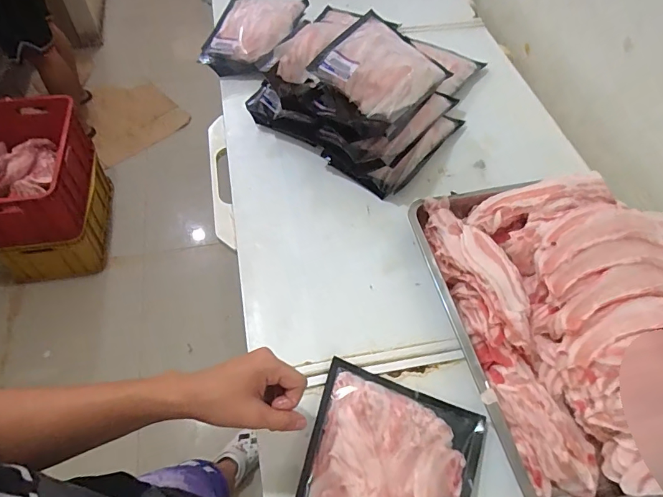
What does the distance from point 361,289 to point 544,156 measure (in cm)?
42.1

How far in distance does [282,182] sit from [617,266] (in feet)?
1.66

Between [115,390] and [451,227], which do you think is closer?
[115,390]

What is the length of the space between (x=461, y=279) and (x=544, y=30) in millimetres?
749

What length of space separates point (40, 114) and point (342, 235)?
1523mm

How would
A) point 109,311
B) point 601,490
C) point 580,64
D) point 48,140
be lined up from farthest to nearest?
point 109,311, point 48,140, point 580,64, point 601,490

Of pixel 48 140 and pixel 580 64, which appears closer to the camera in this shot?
pixel 580 64

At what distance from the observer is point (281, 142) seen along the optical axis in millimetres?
794

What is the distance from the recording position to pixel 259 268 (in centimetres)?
67.3

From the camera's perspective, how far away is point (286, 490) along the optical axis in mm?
514

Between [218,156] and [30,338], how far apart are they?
1.43m

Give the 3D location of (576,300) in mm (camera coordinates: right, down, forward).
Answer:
(310, 65, 570)

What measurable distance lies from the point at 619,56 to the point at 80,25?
8.266ft

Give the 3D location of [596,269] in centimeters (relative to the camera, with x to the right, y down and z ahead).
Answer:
(33.9, 2.6, 57.7)

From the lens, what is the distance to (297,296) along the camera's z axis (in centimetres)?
64.7

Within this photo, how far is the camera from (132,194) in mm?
1966

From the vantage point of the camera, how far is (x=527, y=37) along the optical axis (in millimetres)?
1044

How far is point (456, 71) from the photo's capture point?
0.89 metres

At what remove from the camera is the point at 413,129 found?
0.74 meters

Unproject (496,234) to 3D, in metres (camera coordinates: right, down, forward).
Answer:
(0.262, -0.023, 0.702)

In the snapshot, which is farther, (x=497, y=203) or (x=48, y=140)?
(x=48, y=140)

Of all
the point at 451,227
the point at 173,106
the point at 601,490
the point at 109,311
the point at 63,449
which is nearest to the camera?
the point at 63,449

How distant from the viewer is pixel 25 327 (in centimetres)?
166.6
